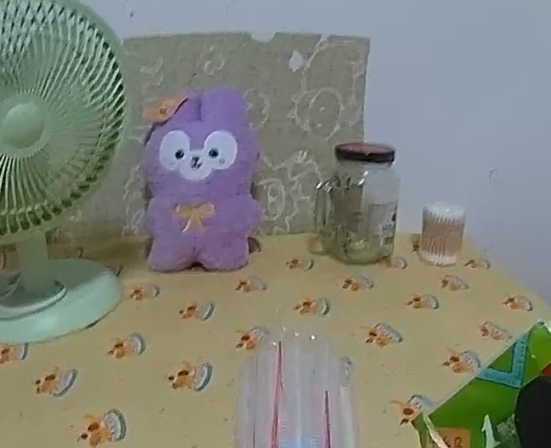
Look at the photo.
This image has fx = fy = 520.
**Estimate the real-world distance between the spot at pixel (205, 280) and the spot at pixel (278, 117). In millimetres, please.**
~239 millimetres.

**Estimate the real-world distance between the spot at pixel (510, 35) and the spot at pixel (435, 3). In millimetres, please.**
~126 millimetres.

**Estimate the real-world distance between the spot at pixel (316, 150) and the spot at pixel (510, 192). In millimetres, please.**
~313 millimetres.

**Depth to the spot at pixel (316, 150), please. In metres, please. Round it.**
~0.70 metres.

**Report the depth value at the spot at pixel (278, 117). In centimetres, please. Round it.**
~68 centimetres.

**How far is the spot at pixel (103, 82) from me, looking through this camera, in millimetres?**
~424 millimetres.

